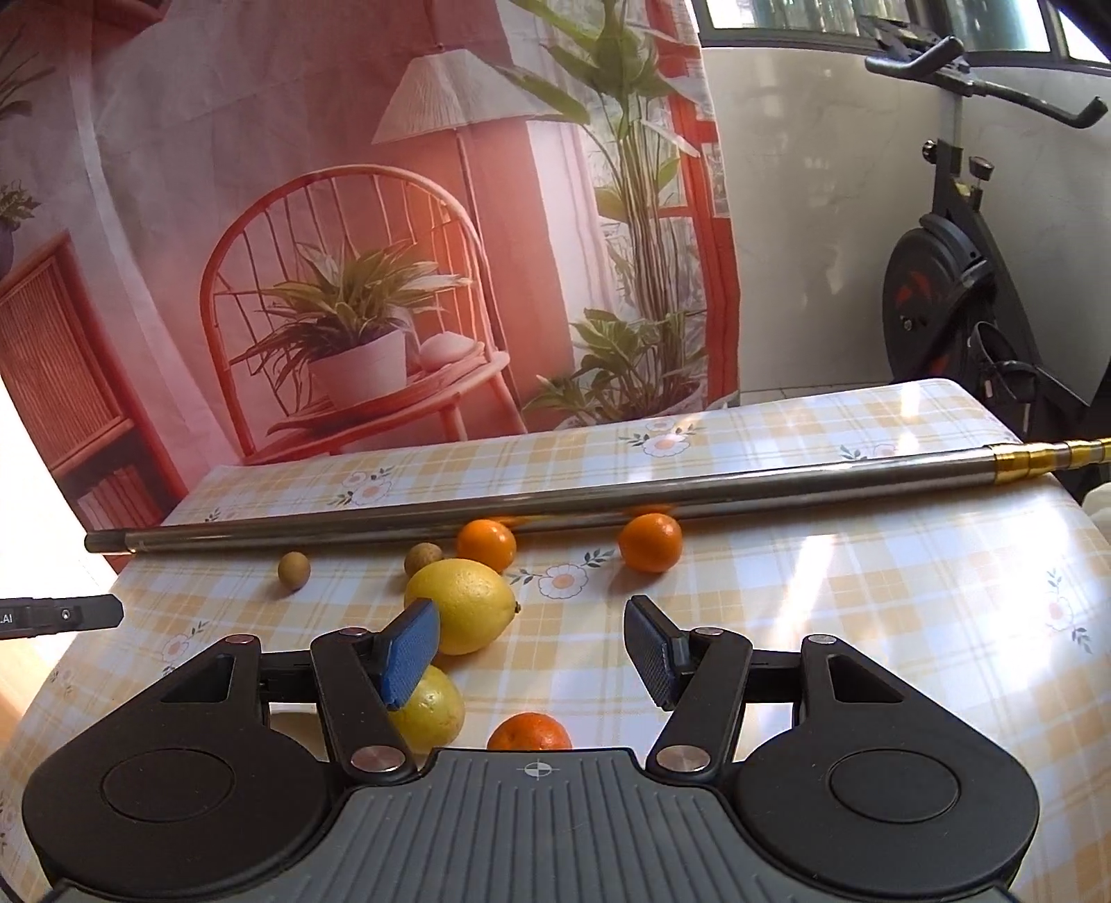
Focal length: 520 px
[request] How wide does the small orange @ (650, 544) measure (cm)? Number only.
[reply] 3.9
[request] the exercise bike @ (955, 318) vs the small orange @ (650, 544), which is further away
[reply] exercise bike
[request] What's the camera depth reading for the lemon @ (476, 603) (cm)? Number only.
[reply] 26.9
